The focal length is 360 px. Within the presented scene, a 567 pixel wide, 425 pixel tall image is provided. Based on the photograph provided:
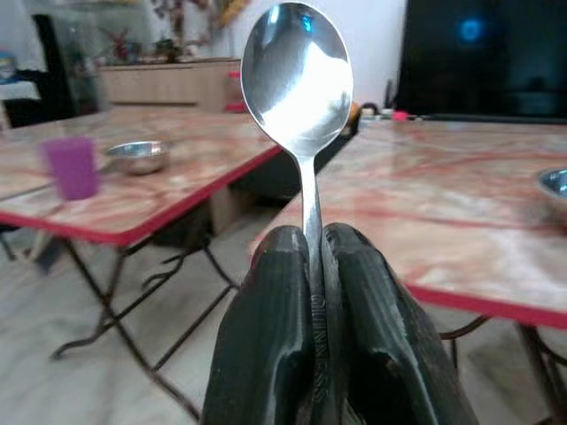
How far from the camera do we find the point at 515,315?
293 mm

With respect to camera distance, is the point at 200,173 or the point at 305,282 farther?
the point at 200,173

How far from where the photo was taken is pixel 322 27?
12.8 cm

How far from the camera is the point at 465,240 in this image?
0.375 m

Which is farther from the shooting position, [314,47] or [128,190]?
[128,190]

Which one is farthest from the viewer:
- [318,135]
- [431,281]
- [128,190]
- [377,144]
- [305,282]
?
[377,144]

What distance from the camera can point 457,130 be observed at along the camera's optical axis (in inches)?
35.48

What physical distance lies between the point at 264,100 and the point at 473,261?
0.967 feet

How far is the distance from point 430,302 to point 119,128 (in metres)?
0.868

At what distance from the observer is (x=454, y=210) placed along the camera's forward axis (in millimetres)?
443

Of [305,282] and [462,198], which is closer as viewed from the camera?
[305,282]

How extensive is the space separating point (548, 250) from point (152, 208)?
0.459 m

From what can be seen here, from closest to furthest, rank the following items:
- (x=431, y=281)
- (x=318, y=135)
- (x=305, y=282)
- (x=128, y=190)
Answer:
(x=305, y=282) → (x=318, y=135) → (x=431, y=281) → (x=128, y=190)

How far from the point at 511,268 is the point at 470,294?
0.203 feet

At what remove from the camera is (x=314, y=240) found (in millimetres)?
104

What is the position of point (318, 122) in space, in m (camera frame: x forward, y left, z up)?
(0.127, -0.012, 0.030)

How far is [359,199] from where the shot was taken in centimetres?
47.3

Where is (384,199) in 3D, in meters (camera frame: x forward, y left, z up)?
(0.472, -0.131, 0.012)

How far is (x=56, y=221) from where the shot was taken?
18.31 inches

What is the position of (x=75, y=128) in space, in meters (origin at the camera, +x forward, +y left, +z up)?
(0.926, 0.538, 0.206)

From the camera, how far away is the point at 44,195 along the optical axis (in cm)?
54.5

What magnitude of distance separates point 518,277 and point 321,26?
0.971 ft

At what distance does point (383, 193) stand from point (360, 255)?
0.439 m
